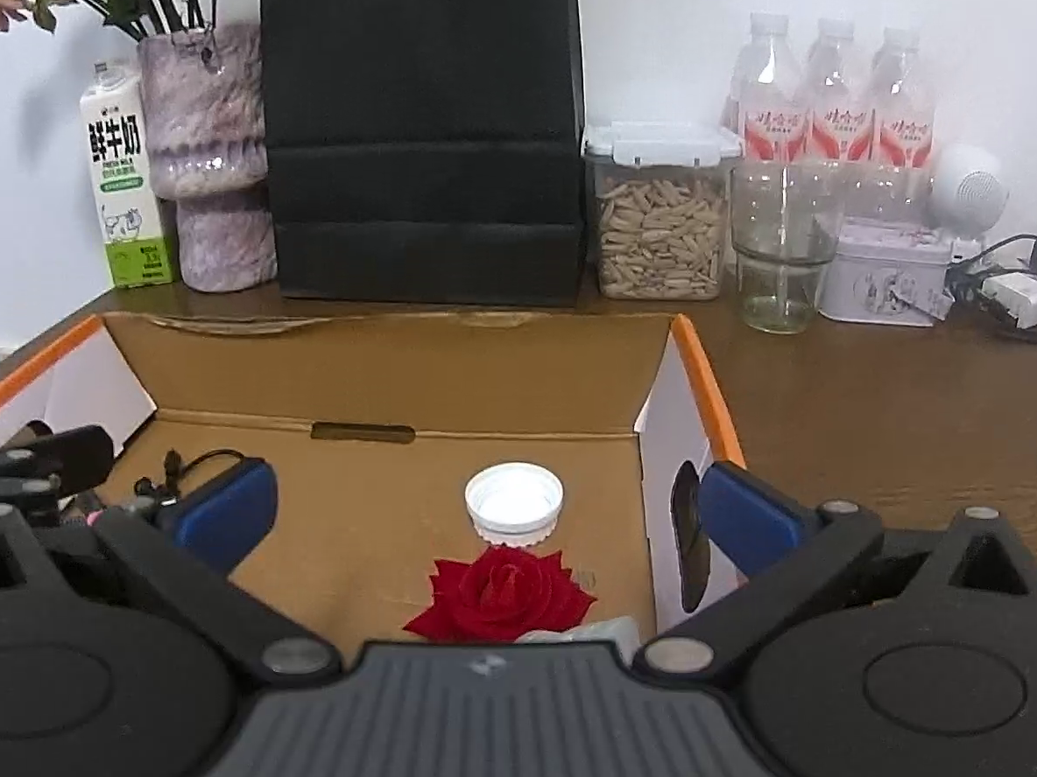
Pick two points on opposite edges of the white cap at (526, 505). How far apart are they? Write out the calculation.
Actual span ≈ 4.1 cm
Endpoints: (465, 505), (563, 505)
Apparent span = 563 − 465 = 98 px
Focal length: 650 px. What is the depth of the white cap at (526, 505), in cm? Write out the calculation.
Distance = focal length × actual span ÷ apparent span = 650 × 4.1 ÷ 98 = 27.2 cm
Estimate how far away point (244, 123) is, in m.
0.515
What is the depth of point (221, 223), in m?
0.546
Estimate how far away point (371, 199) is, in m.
0.503
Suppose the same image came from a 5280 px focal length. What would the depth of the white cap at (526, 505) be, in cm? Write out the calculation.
Distance = focal length × actual span ÷ apparent span = 5280 × 4.1 ÷ 98 = 220.9 cm
